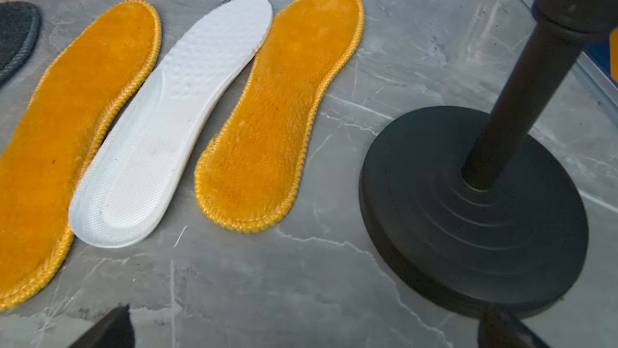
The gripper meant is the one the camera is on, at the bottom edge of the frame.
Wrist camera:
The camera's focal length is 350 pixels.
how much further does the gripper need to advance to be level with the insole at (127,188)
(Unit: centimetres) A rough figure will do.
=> 10 cm
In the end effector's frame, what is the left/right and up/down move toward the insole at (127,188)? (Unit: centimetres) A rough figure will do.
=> 10 cm left; 3 cm down
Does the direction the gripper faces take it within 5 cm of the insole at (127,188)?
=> no
